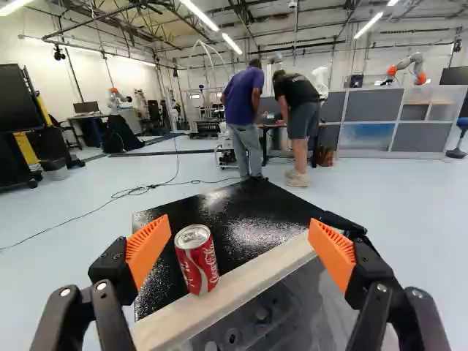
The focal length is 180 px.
required jaw opening for the red can - 54 millimeters.
the red can length - 113 millimeters.
